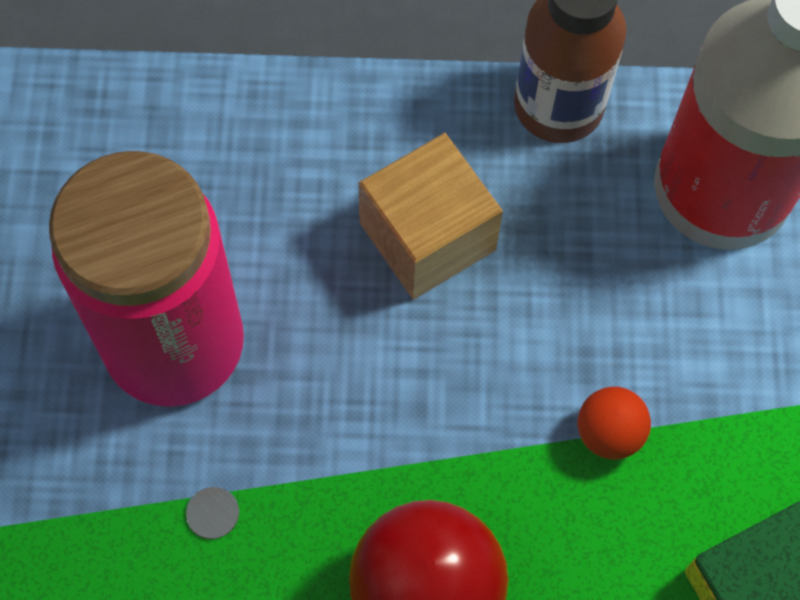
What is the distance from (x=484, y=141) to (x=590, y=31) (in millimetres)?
100

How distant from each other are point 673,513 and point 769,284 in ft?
0.407

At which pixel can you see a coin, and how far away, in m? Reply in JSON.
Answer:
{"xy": [212, 513], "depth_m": 0.672}

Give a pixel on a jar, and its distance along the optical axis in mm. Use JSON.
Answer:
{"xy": [148, 276], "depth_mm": 566}

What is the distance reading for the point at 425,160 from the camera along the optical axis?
0.688 metres

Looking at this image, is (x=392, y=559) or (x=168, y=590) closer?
(x=392, y=559)

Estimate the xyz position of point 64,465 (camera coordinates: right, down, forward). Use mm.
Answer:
(-152, 75, 682)

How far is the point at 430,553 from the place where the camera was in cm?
60.2

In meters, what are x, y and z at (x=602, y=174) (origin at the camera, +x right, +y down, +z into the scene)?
(0.100, -0.062, 0.739)

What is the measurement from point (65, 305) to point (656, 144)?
29.9 cm

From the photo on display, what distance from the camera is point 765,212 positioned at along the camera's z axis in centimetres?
68.7

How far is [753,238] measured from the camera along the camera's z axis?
71.6 centimetres

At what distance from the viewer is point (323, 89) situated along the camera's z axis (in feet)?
2.476

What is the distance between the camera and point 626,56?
42.59 inches

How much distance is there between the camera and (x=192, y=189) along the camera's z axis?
1.902 ft

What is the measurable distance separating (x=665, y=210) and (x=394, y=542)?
0.745 feet

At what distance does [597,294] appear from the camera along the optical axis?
71.6 cm

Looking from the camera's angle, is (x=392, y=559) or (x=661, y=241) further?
(x=661, y=241)

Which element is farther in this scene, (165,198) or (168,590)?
(168,590)
